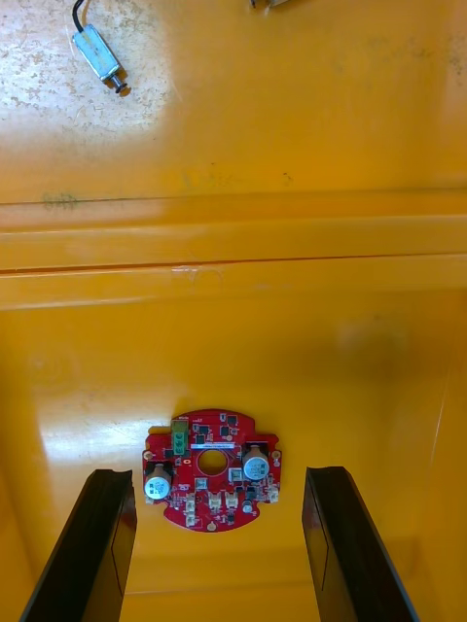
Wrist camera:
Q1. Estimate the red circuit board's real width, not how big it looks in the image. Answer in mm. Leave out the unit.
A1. 91

